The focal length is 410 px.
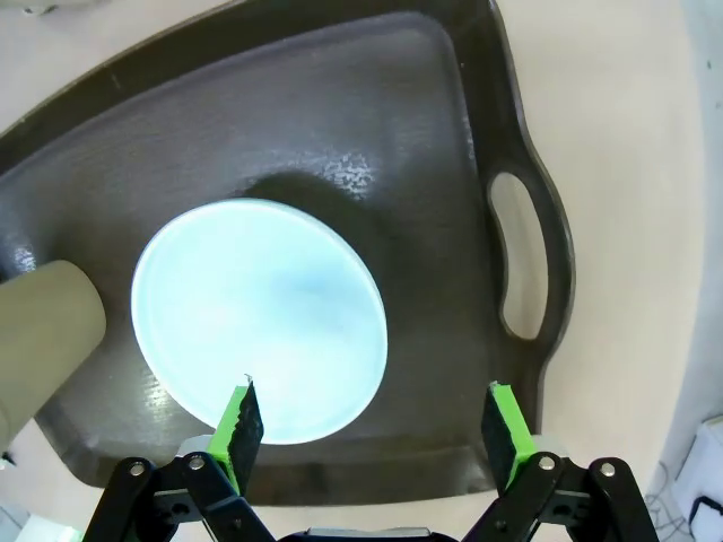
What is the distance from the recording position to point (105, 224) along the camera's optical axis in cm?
20.7

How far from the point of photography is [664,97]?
16.0cm

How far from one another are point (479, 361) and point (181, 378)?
157 mm

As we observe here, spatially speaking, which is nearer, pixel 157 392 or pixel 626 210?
pixel 626 210

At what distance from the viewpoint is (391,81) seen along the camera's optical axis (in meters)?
0.17

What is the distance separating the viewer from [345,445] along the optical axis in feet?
0.83

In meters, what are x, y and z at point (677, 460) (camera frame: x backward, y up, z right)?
(-1.390, -0.849, 1.478)

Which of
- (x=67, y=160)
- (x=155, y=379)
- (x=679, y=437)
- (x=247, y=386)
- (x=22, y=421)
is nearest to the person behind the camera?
(x=247, y=386)

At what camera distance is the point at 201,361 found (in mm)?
175

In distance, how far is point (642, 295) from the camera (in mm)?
203

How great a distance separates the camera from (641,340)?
21.4cm

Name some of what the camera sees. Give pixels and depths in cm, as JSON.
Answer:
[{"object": "bowl", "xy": [261, 322], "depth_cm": 16.9}]

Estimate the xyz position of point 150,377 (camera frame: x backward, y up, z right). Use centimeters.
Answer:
(-24.6, -6.6, -14.3)

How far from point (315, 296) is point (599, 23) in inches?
7.52

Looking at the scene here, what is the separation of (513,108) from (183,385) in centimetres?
19.2

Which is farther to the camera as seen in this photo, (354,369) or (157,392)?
(157,392)

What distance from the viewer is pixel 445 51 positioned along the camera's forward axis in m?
0.17

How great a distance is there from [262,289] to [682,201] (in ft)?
0.75
